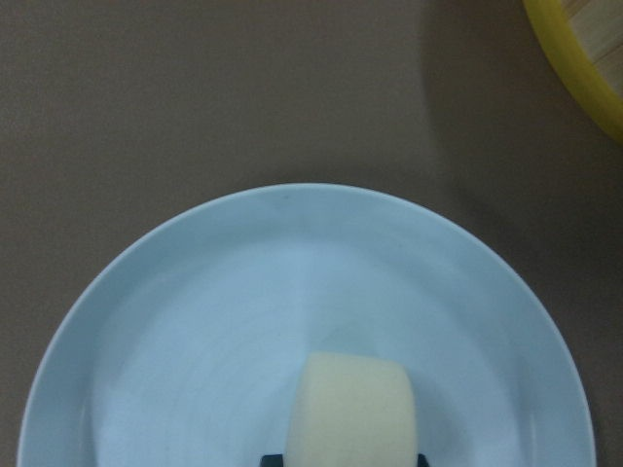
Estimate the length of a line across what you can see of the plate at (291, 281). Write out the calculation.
True span ≈ 16.1 cm
Edges: (60, 325), (555, 325)
Span in pixels = 555 - 60 = 495 px
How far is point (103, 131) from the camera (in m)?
0.174
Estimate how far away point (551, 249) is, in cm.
17.3
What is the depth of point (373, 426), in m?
0.127
